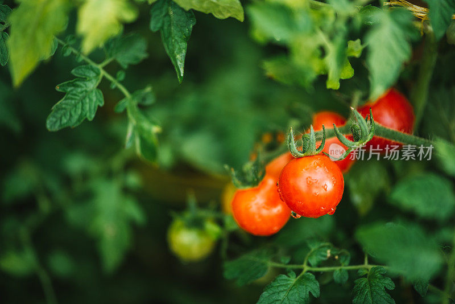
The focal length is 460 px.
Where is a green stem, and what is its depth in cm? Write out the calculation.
Pixel: (323, 268)
Endpoints: (267, 263), (385, 267)
Size in pixels = sqrt((385 - 267)^2 + (267 - 263)^2) = 118 px
Actual size ≈ 5.3 cm
Distance = focal length * actual size / size in pixels = 460 * 5.3 / 118 = 20.7 cm
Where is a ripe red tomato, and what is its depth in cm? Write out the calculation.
Pixel: (311, 185)
Endpoints: (278, 181), (343, 189)
Size in pixels = sqrt((343 - 278)^2 + (189 - 181)^2) = 65 px
Actual size ≈ 2.7 cm
Distance = focal length * actual size / size in pixels = 460 * 2.7 / 65 = 19.1 cm
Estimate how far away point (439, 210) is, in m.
0.16
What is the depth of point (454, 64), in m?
0.23
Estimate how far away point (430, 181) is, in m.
0.17
